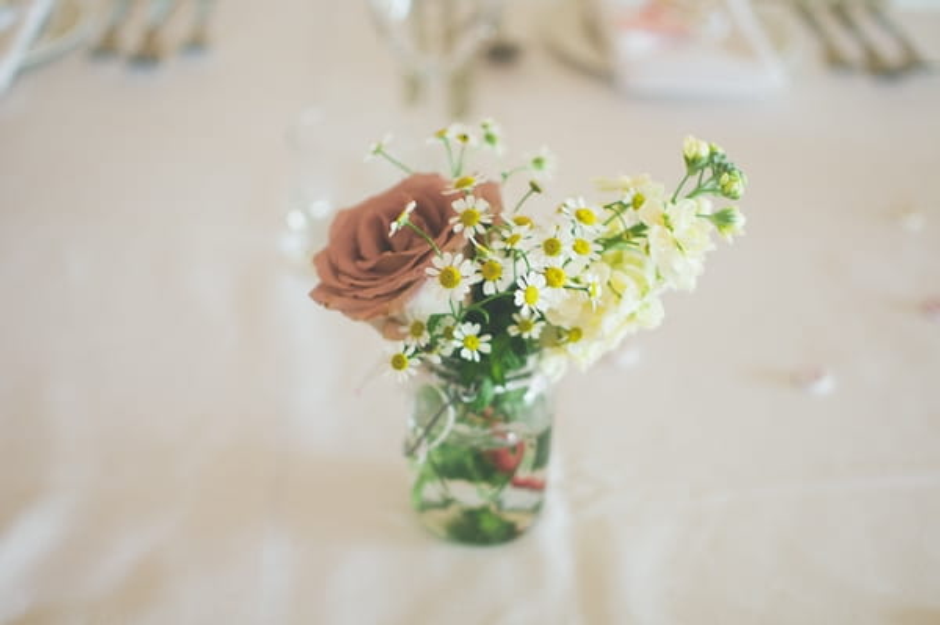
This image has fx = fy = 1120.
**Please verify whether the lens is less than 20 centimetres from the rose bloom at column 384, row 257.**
No

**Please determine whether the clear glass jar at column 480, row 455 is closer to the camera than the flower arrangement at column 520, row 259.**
No

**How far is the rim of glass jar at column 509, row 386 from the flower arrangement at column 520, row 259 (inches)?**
It's about 3.2 inches.

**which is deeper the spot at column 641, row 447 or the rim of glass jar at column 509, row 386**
The spot at column 641, row 447 is farther.

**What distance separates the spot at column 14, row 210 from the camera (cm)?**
Approximately 80.5 centimetres.

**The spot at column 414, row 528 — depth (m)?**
Its depth is about 0.629 metres.

